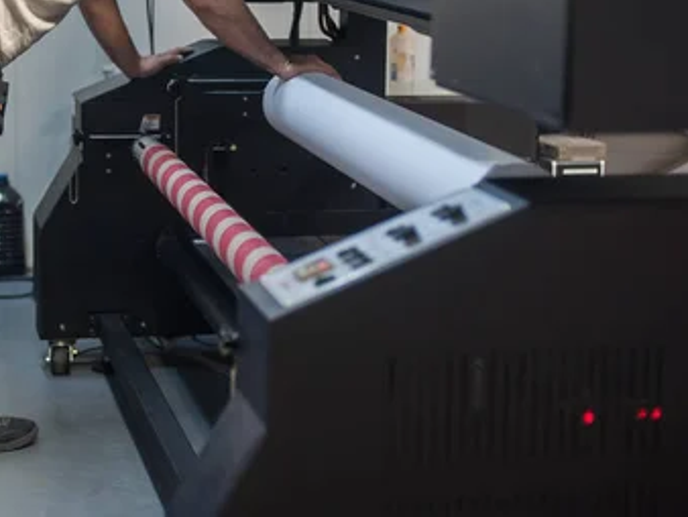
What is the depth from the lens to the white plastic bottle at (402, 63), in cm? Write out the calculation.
Edges: (402, 24), (402, 94)
Physical span across the view: about 22.2 cm
Span in the image = 94 - 24 = 70 px
Focal length: about 1530 px
Depth = focal length * physical span / span in the image = 1530 * 22.2 / 70 = 485.2 cm
